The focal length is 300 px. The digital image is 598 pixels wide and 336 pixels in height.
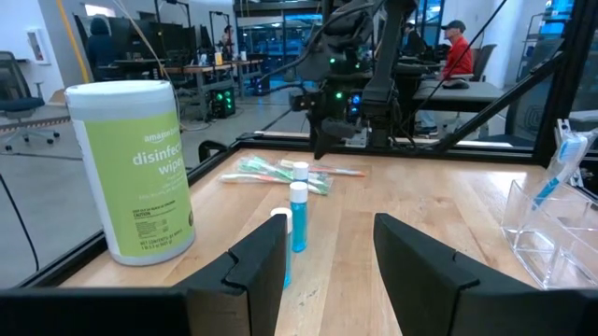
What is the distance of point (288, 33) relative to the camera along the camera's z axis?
517.0 centimetres

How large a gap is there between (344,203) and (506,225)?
0.810ft

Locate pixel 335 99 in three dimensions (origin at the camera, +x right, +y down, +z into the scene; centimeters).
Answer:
(6.3, -13.3, 56.0)

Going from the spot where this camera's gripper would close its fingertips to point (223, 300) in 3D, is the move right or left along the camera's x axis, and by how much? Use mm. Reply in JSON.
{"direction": "left", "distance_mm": 22}

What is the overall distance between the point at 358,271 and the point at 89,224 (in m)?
2.295

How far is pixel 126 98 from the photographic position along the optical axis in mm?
309

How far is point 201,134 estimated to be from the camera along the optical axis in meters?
3.830

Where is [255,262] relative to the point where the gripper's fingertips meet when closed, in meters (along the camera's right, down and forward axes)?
(-0.021, 0.002, -0.041)

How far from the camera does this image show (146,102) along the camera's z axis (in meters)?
0.322

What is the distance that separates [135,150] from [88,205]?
2484mm

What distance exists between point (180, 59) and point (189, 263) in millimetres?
4785

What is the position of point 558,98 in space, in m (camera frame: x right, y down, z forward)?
(0.540, -0.153, 0.629)

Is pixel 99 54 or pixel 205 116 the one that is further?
pixel 205 116

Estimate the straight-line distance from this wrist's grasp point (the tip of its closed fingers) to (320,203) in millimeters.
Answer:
433

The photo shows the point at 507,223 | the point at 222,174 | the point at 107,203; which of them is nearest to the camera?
the point at 107,203

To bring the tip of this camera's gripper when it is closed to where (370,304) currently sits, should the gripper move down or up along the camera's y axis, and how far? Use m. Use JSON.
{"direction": "down", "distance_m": 0.125}

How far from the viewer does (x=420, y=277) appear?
7.1 cm

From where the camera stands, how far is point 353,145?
78.7 cm

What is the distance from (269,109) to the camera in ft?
16.928

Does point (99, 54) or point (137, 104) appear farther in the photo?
point (99, 54)

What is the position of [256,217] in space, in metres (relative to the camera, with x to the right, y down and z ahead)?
(-0.074, 0.075, 0.498)

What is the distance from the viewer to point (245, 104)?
5.478m

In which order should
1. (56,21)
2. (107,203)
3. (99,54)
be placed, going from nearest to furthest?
(107,203) < (99,54) < (56,21)

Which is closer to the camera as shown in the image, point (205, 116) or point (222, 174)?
point (222, 174)

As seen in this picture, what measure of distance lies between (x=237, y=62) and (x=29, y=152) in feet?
9.990

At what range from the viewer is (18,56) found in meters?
4.615

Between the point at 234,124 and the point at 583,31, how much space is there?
4.018 metres
